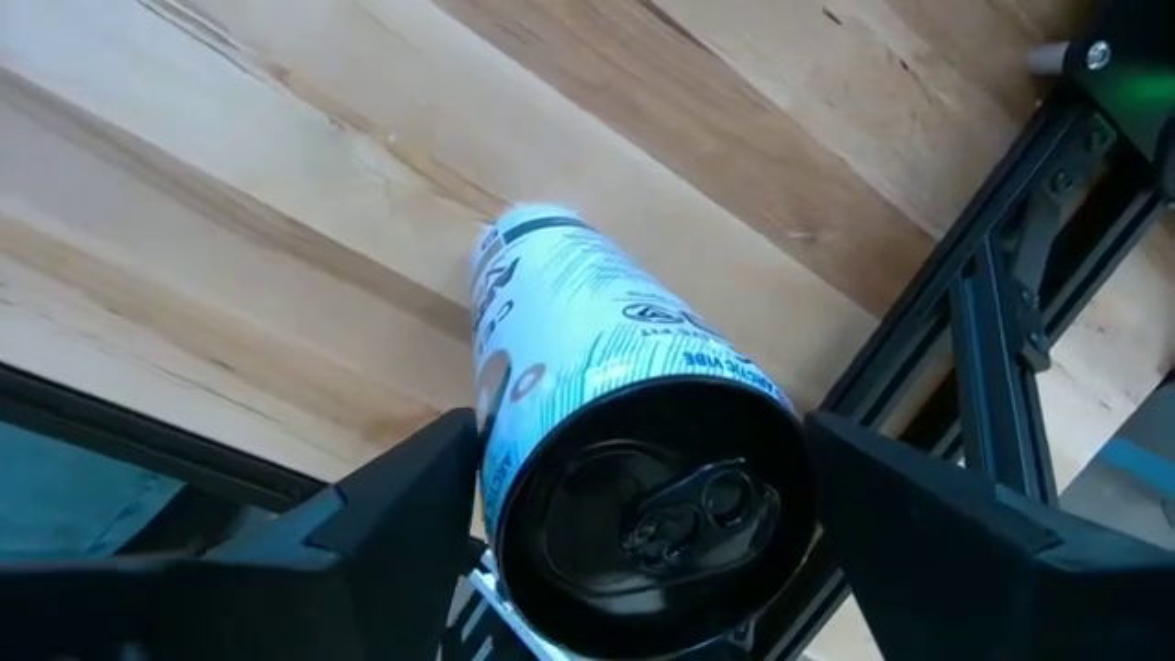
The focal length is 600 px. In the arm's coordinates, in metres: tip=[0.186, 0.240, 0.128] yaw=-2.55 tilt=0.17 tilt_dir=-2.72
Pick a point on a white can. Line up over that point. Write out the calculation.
White can: at (615, 432)
Going straight down, the gripper lands at: (656, 433)
Gap right in the image ≈ -0.011 m
Gap up in the image ≈ 0.009 m
Image right, in the arm's axes = (cos(yaw), sin(yaw)) = (cos(-2.55), sin(-2.55)) = (-0.830, -0.558)
Image up, in the arm's axes = (-sin(yaw), cos(yaw)) = (0.558, -0.830)
Move = gap right × image right + gap up × image up = -0.011 × (-0.830, -0.558) + 0.009 × (0.558, -0.830) = (0.014, -0.001) m
New position = tip + move = (0.186, 0.240) + (0.014, -0.001) = (0.200, 0.239) m
Distance to move = √(0.014² + (-0.001)²) = 0.014 m
Lined up before moving (within 0.02 m)? 0.014 < 0.02, so yes
